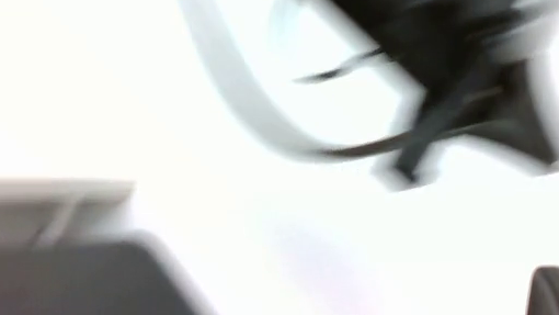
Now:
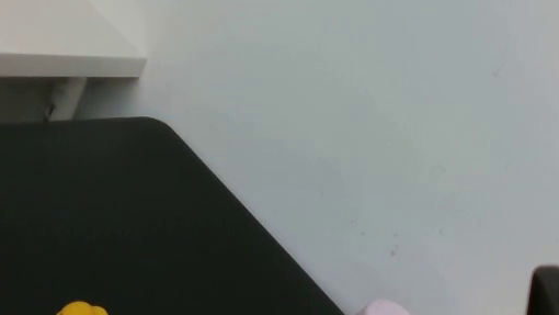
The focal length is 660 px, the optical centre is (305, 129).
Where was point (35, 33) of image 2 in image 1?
[40, 156]
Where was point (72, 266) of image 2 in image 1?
out of view
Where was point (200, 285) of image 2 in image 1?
out of view
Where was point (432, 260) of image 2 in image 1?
out of view
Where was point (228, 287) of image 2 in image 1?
out of view
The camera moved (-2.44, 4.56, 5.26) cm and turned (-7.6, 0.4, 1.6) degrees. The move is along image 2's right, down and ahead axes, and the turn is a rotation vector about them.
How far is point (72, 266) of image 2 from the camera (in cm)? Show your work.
Match in image 1: out of view, so can't triangulate
Depth ~ 56.7 cm
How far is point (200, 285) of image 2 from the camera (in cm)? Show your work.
Match in image 1: out of view, so can't triangulate
Depth ~ 61.3 cm
